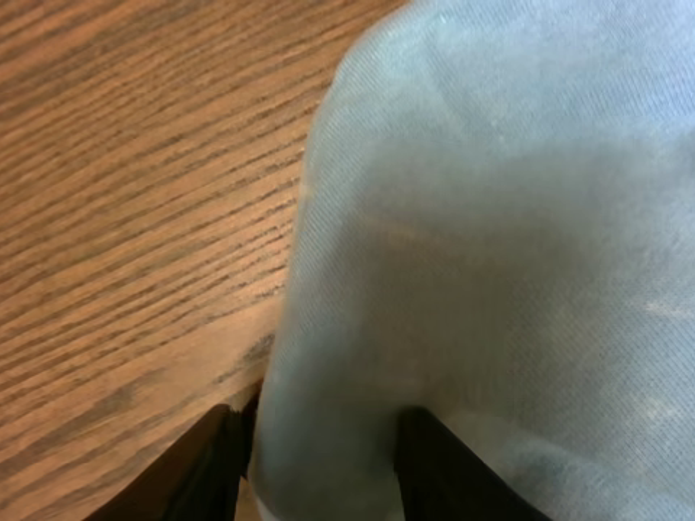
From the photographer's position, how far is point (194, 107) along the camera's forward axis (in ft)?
0.40

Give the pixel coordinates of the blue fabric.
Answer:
[539,217]

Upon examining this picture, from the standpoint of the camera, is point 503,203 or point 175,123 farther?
point 175,123

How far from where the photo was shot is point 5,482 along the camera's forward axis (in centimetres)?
12.1

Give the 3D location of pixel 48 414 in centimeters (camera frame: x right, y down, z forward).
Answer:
(-8.1, 4.2, 12.1)

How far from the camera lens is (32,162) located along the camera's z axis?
12.2 centimetres

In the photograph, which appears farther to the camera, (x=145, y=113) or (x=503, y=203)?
(x=145, y=113)

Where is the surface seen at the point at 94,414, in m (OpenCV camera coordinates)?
(-0.067, 0.041, 0.120)

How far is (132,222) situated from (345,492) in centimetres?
8.5

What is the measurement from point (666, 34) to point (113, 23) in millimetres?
129

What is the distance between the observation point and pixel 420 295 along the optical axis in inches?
3.94

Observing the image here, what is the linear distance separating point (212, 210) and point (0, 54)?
75mm

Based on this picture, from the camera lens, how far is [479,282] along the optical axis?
100mm

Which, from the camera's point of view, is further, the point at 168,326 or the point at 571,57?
the point at 168,326

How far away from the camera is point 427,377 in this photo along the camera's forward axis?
3.89 inches

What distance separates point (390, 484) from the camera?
0.337 ft

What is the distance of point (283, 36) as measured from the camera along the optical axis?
119 mm
